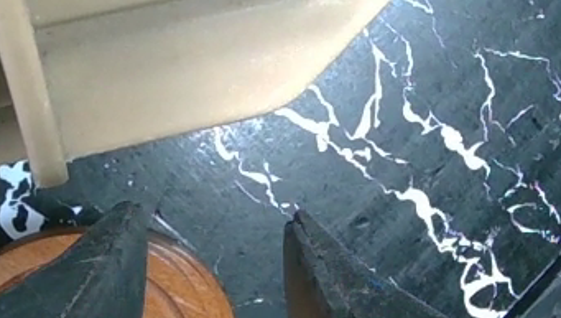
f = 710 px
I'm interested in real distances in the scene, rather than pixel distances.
Operator: Quick check: how far is the spot at [482, 51] from the spot at [32, 297]? Answer in a sentence.
Robot: From the spot at [482, 51] to the spot at [32, 297] it is 28.9 centimetres.
Operator: Can you estimate how far the spot at [448, 84] is from the spot at [241, 20]? Answer in a sentence.
Robot: A straight line from the spot at [241, 20] to the spot at [448, 84] would be 24.6 centimetres long.
Operator: am i right that the spot at [448, 84] is further from camera than the spot at [241, 20]
Answer yes or no.
Robot: Yes
Operator: Can you tell me whether the spot at [32, 297] or the spot at [482, 51] is closer to the camera? Answer in a sentence.
Robot: Weighing the spot at [32, 297] against the spot at [482, 51] for camera distance, the nearer is the spot at [32, 297].
Operator: Which has more distance from the camera: the spot at [351, 28] or the spot at [17, 37]? Answer in a sentence.
Robot: Of the pair the spot at [17, 37] and the spot at [351, 28], the one farther out is the spot at [351, 28].
Operator: What is the Euclidean distance between the spot at [551, 88] and the spot at [351, 28]? Answer in a sentence.
Robot: Measured in 3D, the distance from the spot at [551, 88] to the spot at [351, 28] is 27.0 centimetres.
Operator: What depth does the camera see the spot at [551, 88] at? Answer in a sentence.
Robot: The depth of the spot at [551, 88] is 35.8 centimetres.
